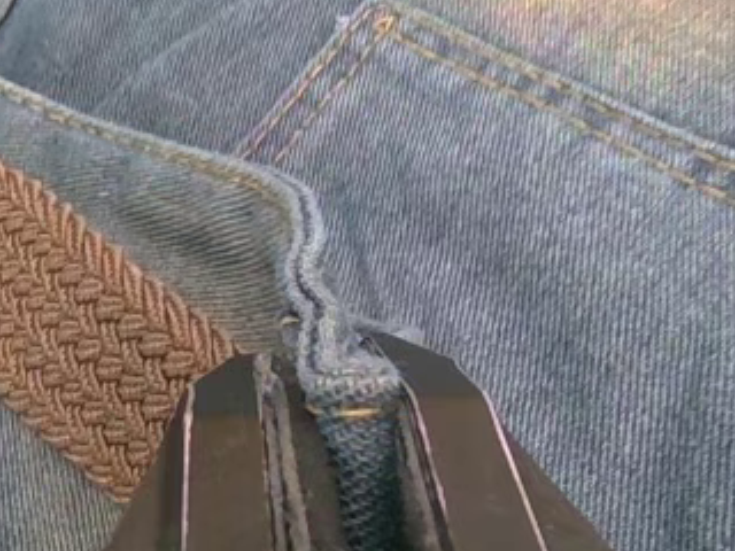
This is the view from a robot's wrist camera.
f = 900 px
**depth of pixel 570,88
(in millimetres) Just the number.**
139

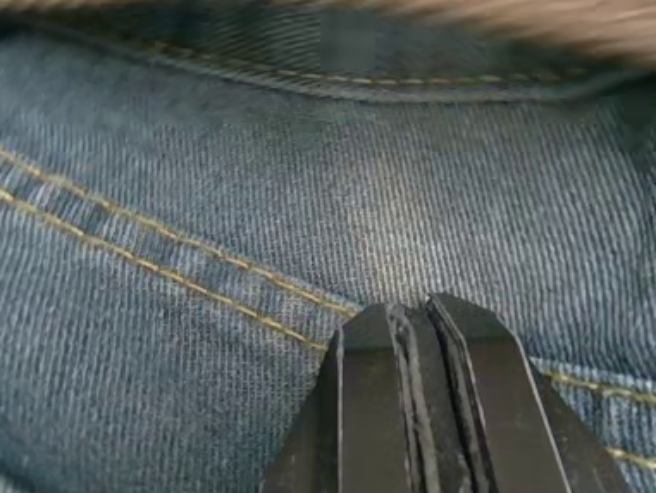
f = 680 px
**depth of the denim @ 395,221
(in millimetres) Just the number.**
106

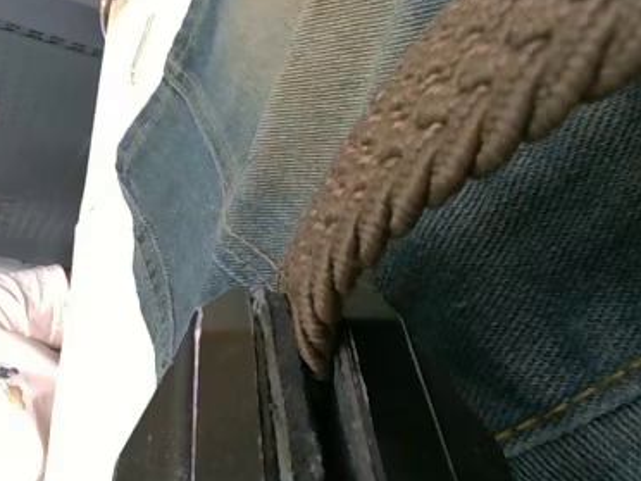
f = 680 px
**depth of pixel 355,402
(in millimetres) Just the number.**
66

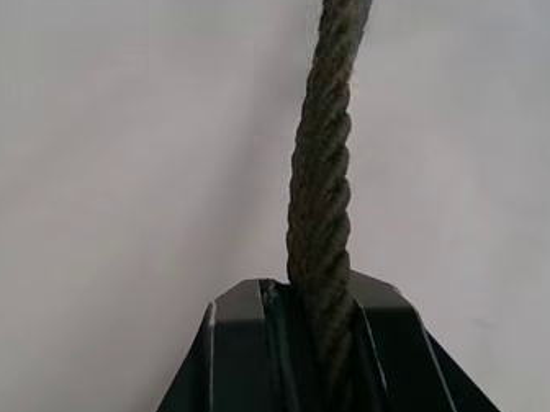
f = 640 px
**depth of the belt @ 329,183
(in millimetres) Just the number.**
77

